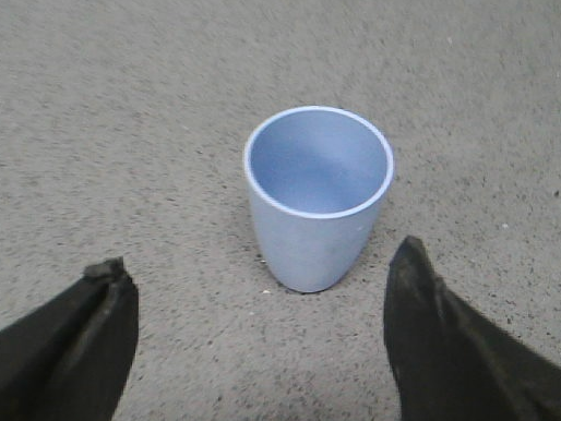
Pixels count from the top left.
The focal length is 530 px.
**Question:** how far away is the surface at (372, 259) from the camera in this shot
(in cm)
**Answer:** 37.0

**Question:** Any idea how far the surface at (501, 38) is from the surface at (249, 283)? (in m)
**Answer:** 0.354

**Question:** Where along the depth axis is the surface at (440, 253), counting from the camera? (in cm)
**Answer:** 37.3

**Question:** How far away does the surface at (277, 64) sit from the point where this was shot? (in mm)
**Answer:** 491

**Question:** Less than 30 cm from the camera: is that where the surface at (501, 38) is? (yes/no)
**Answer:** no

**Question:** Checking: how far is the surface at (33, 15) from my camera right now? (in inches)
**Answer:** 21.0

